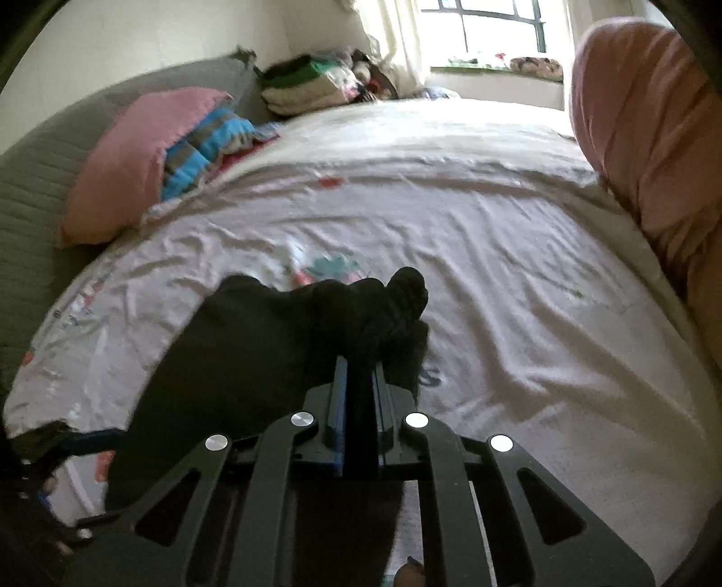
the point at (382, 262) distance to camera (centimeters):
28
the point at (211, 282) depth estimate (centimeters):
32
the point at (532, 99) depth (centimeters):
159
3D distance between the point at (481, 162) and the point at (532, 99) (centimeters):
231
